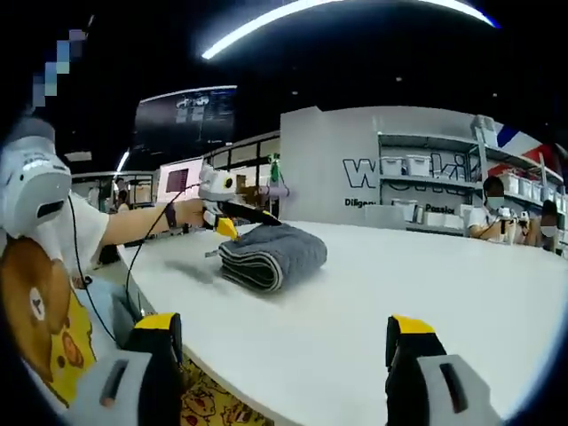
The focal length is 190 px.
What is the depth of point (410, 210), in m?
1.923
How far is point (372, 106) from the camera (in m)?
2.334
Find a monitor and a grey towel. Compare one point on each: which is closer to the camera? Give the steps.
Monitor: at (180, 175), depth ~ 82.7 cm
Grey towel: at (271, 257), depth ~ 28.8 cm
Depths: 28.8 < 82.7
Answer: grey towel
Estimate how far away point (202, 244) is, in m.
0.626
